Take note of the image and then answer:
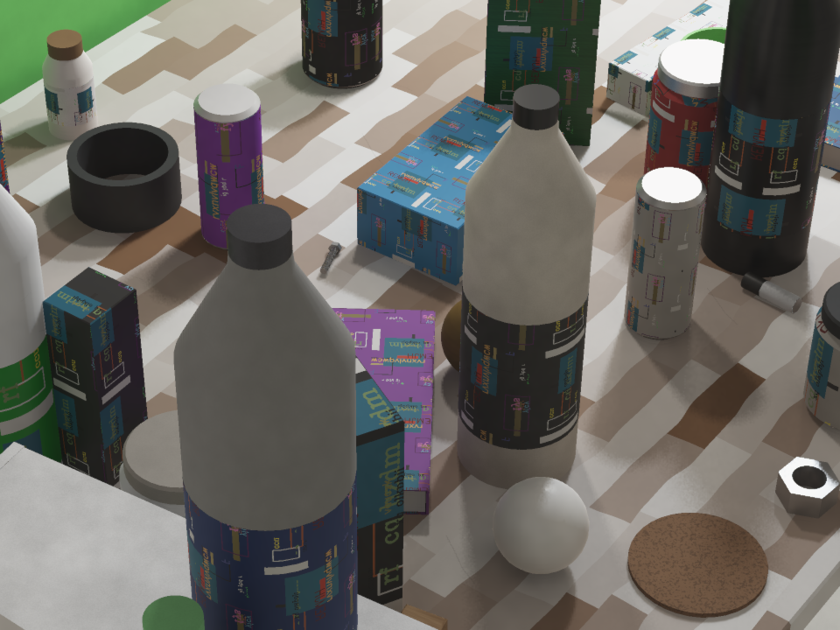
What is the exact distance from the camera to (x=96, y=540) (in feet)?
4.155

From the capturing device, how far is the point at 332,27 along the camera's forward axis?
6.284ft

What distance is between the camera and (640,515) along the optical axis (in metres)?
1.540

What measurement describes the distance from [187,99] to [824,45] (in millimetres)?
607

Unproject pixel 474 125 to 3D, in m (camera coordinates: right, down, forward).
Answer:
(0.046, -0.160, 1.815)

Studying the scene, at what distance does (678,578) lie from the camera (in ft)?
4.878

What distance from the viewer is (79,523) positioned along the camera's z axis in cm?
127.7

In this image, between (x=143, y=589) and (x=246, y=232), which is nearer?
(x=246, y=232)

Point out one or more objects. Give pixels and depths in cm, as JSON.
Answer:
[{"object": "coaster", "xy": [697, 564], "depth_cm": 149.7}]

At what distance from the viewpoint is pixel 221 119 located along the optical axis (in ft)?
5.536

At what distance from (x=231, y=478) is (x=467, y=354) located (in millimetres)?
489

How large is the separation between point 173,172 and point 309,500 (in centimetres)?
77.9

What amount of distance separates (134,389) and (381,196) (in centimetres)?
33.5

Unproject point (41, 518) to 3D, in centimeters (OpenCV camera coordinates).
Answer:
(-22.5, 12.1, 128.0)

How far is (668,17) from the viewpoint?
2.064m

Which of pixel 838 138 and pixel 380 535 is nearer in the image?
pixel 380 535

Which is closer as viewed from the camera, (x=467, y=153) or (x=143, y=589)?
(x=143, y=589)

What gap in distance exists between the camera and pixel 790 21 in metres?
1.605
